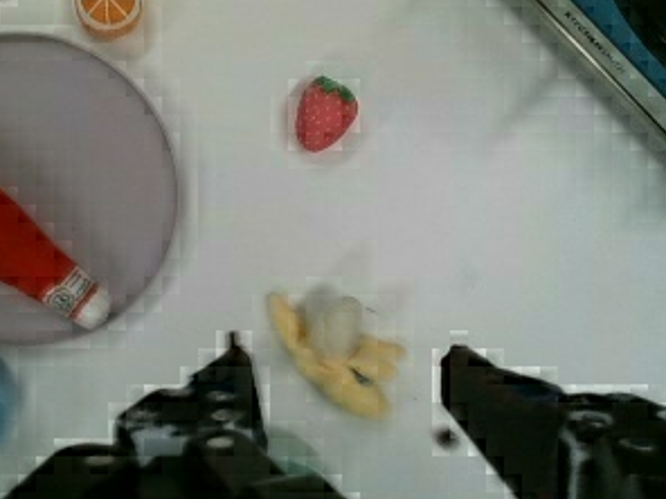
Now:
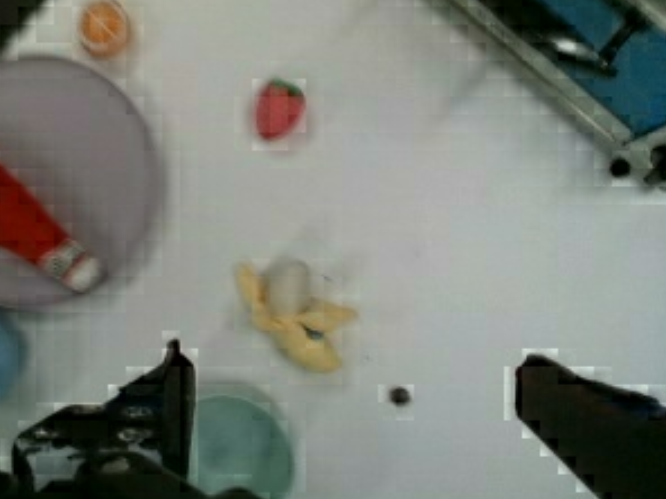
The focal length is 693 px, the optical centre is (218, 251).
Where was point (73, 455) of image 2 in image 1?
on the gripper
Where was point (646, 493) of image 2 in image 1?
on the gripper
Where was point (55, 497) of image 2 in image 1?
on the gripper
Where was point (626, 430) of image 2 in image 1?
on the gripper
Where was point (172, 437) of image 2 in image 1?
on the gripper
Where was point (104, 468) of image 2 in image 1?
on the gripper
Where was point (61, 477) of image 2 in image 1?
on the gripper
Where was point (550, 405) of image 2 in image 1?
on the gripper
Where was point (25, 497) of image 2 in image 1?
on the gripper
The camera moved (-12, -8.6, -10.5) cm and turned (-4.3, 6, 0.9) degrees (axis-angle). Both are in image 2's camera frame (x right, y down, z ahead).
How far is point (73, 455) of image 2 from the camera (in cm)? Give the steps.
Match in image 1: it moves with the camera, so can't triangulate
Estimated depth ≈ 11.3 cm
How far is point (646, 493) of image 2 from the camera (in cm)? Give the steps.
Match in image 1: it moves with the camera, so can't triangulate
Estimated depth ≈ 11.9 cm
